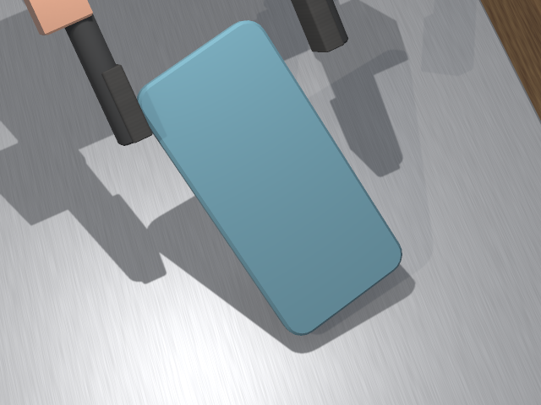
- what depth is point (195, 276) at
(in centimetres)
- 63.3cm
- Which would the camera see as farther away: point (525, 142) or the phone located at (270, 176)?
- point (525, 142)
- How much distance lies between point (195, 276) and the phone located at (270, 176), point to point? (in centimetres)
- 8.1cm
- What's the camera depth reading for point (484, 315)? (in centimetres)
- 62.2cm
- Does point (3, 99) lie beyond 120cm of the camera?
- no
